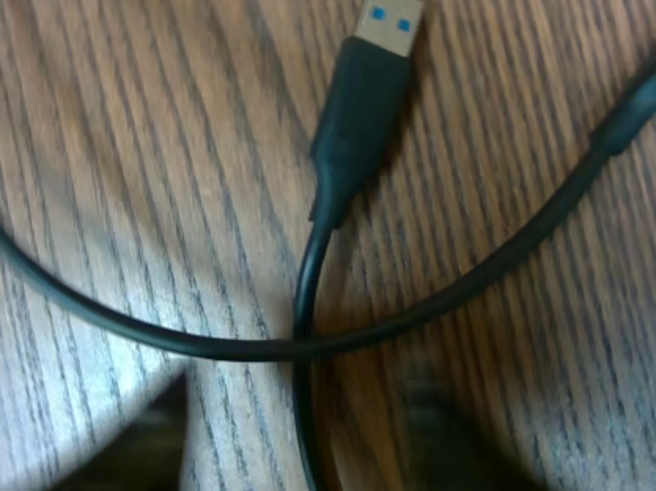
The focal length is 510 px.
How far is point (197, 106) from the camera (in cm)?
12.0
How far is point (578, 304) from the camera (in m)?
0.101
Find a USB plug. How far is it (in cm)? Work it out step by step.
Pixel: (373, 73)
Endpoints: (327, 97), (397, 117)
Size in the image = sqrt((397 - 327)^2 + (117 - 97)^2) = 73 px
Actual size ≈ 1.5 cm
Distance from the camera = focal length * actual size / size in the image = 510 * 1.5 / 73 = 10.5 cm
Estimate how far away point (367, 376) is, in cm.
10.9
